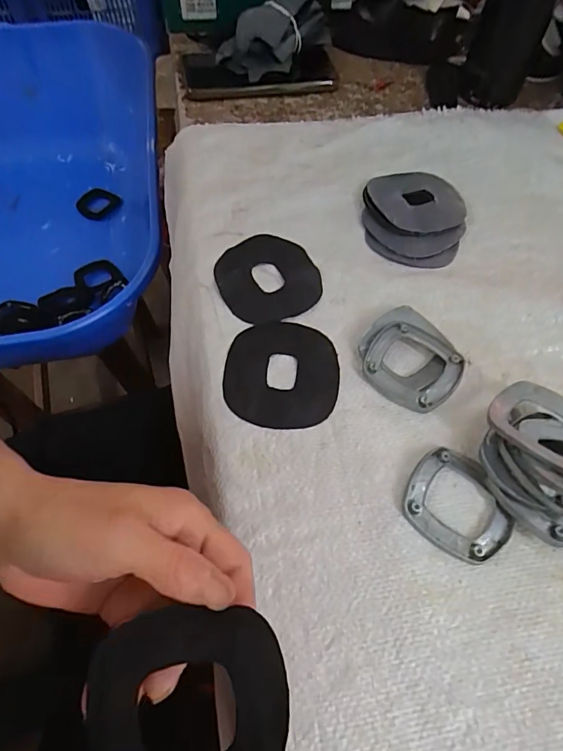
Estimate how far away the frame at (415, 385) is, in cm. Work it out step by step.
Edges: (370, 327), (449, 396)
Real size ≈ 7.3 cm
Apparent size = √((449 - 370)² + (396 - 327)²) = 105 px
Focal length ≈ 450 px
Depth = focal length × real size / apparent size = 450 × 7.3 / 105 = 31.3 cm
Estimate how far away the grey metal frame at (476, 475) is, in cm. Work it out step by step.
Edges: (417, 464), (501, 548)
Real size ≈ 7.0 cm
Apparent size = √((501 - 417)² + (548 - 464)²) = 119 px
Depth = focal length × real size / apparent size = 450 × 7.0 / 119 = 26.5 cm
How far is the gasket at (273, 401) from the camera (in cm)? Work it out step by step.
Edges: (222, 377), (339, 377)
Real size ≈ 8.0 cm
Apparent size = 339 - 222 = 117 px
Depth = focal length × real size / apparent size = 450 × 8.0 / 117 = 30.8 cm
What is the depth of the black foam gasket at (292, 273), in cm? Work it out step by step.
Edges: (214, 278), (321, 278)
Real size ≈ 8.3 cm
Apparent size = 321 - 214 = 107 px
Depth = focal length × real size / apparent size = 450 × 8.3 / 107 = 34.9 cm
